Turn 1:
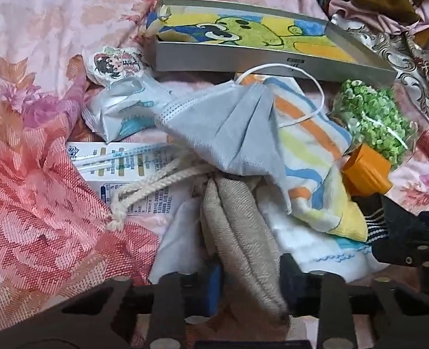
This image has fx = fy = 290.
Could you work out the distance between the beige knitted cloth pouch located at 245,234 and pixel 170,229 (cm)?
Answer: roughly 7.4 cm
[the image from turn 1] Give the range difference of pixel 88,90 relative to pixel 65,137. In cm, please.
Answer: The gap is 10.1 cm.
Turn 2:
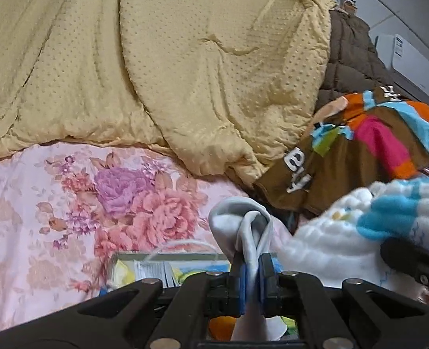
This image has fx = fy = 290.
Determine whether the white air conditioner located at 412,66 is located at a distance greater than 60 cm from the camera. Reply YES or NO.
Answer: YES
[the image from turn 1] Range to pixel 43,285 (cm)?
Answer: About 14.6 cm from the camera.
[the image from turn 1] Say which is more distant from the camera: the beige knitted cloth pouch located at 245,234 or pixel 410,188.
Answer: Probably pixel 410,188.
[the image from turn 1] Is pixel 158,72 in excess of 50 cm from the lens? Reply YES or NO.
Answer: NO
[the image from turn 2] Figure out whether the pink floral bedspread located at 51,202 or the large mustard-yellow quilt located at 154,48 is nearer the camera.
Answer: The pink floral bedspread.
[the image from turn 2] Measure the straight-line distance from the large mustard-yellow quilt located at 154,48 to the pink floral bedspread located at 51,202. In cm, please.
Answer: Approximately 56.6 cm.
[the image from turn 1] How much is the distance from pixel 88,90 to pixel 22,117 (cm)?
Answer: About 8.9 cm, straight-line.
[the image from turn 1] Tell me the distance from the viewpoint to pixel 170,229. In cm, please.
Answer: I'd say 20.6 cm.
